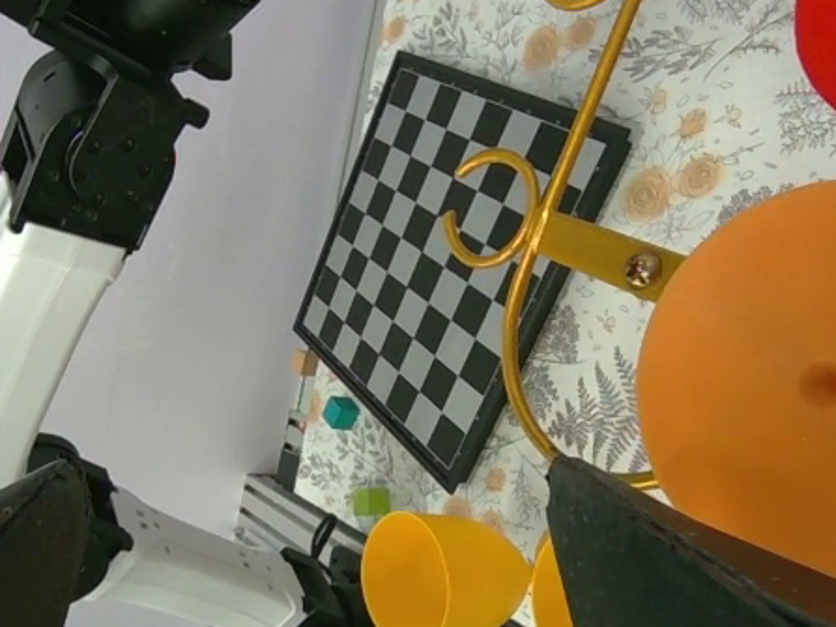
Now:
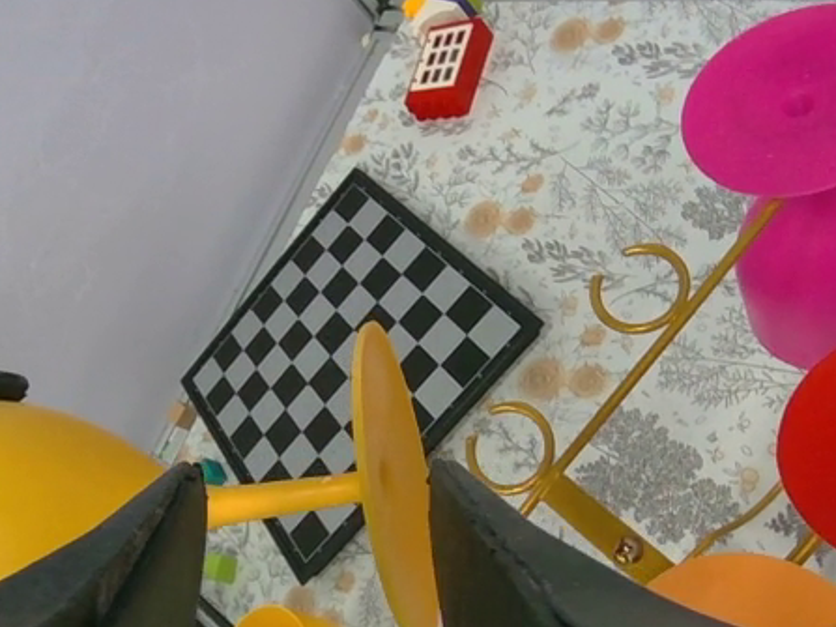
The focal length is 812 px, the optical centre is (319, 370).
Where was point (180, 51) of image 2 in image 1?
hidden
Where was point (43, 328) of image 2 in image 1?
[147, 315]
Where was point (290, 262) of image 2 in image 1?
[362, 173]
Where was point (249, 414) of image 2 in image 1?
[361, 339]
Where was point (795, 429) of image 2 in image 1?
[815, 9]
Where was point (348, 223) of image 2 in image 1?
[406, 110]
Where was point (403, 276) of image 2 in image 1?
[471, 141]
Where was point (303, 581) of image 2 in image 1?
[452, 490]
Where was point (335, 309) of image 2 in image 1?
[415, 202]
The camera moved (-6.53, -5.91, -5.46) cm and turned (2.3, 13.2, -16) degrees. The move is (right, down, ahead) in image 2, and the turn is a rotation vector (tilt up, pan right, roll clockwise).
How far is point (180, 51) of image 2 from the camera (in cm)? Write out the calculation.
Match in image 1: hidden, so can't triangulate
Estimated depth ≈ 88.8 cm
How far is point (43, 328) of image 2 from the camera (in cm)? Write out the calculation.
Match in image 1: (147, 315)
Lens distortion: small
Without the rotation = (147, 315) rotated by (-2.3, -13.2, 16) degrees = (-39, 268)
Disparity in x = -39 − 43 = -82 px
Pixels from centre = -39 − 319 = -358 px
Depth = (focal length × move right − pixels from centre × move ahead) / disparity = (812 × (-6.53) − (-358) × (-5.46)) / (-82) = (-5302.36 − 1954.68) / (-82) = -7257.04 / (-82) = 88.5 cm
